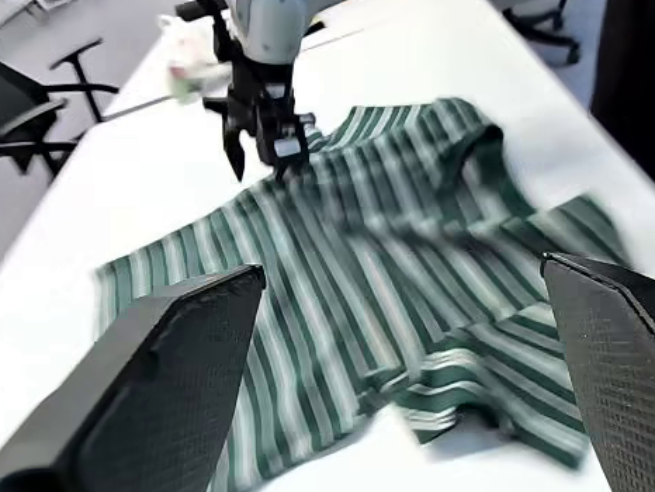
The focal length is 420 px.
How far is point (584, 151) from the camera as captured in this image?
36.2 cm

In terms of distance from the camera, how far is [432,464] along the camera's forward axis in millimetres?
243

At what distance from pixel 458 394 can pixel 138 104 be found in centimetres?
81.3

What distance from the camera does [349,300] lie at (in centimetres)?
34.4

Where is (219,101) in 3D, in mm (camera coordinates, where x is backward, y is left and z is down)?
(-430, 102, -139)

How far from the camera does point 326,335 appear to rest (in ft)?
1.076

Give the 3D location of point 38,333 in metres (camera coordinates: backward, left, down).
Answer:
(-0.475, 0.294, 0.091)

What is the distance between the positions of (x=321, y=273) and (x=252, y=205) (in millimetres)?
142

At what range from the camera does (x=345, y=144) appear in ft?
1.621

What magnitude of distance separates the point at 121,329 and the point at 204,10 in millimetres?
388

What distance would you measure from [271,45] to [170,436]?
0.343m

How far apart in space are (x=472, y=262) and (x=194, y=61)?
2.027ft

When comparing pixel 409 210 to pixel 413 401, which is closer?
pixel 413 401

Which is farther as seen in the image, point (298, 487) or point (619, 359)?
point (298, 487)

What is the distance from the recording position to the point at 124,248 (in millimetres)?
518

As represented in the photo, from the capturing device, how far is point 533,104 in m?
0.436

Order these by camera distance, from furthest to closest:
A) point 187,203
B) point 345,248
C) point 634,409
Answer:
1. point 187,203
2. point 345,248
3. point 634,409

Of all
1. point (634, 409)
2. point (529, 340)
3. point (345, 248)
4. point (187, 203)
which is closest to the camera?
point (634, 409)

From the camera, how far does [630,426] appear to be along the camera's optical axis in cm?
6.1

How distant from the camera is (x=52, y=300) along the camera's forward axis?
0.503 metres

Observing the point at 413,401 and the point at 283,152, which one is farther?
the point at 283,152

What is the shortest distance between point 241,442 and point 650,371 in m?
0.286

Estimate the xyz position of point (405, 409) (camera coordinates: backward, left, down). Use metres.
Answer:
(-0.263, -0.049, 0.103)
